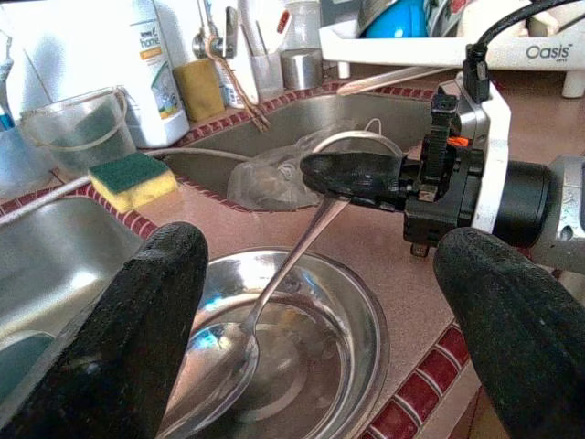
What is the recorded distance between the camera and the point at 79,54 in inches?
20.02

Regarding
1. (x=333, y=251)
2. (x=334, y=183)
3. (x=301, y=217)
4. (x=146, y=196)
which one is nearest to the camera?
(x=334, y=183)

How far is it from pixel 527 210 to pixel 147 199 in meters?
0.343

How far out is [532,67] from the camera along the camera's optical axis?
462mm

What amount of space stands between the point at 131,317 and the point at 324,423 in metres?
0.137

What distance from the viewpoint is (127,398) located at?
0.062 meters

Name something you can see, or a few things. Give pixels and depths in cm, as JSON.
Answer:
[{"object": "bowl", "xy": [356, 311], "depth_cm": 20.8}, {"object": "spoon", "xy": [218, 353], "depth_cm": 20.7}]

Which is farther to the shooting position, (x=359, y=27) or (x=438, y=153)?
(x=359, y=27)

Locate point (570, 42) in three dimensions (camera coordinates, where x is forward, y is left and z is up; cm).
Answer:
(42.4, -31.7, 19.9)

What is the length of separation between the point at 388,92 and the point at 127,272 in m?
0.633

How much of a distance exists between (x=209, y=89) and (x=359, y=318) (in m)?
0.528

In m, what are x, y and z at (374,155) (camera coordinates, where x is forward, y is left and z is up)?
(0.220, -0.047, 0.036)

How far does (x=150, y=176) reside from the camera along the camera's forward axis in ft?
1.293

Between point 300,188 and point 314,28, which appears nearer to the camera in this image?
point 300,188

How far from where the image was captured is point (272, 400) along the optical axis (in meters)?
0.185

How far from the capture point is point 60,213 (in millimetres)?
458

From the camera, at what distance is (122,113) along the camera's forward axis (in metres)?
0.477

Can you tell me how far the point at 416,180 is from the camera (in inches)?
7.96
